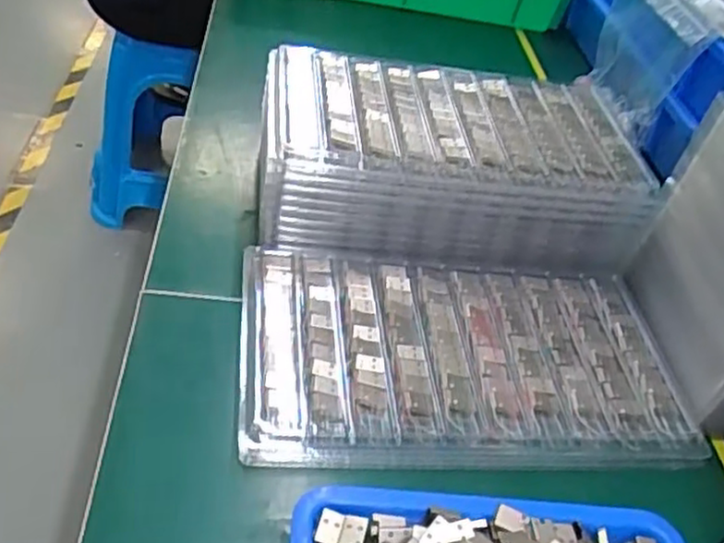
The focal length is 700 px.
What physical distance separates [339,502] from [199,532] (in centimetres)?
7.5

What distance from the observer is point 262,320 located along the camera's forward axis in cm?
46.8

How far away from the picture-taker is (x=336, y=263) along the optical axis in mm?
502

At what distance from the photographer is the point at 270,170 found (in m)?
0.481

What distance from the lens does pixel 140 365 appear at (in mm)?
435

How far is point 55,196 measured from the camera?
5.570ft

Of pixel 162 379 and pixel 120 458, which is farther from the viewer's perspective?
pixel 162 379

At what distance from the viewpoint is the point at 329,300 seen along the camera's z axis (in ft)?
1.568

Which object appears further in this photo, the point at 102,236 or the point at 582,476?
the point at 102,236

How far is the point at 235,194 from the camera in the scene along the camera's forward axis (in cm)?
58.0

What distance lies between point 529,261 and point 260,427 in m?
0.275

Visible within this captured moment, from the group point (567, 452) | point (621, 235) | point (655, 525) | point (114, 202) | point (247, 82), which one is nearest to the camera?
point (655, 525)

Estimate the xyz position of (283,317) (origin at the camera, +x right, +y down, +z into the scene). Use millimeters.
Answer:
(-52, 30, 465)

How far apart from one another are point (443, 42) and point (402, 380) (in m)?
0.647

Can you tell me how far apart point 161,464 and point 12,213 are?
1.381 metres

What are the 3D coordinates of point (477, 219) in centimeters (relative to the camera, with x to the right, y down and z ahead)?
(8.7, -3.9, 52.8)

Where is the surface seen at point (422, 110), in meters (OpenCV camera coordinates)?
(0.047, -0.125, 0.547)

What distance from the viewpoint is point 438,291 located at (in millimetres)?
510

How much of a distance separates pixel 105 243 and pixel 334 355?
1384 mm

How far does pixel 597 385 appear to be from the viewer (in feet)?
1.546

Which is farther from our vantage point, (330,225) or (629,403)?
(330,225)

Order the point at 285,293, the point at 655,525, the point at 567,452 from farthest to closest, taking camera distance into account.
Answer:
the point at 285,293, the point at 567,452, the point at 655,525

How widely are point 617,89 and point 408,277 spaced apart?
38.2cm
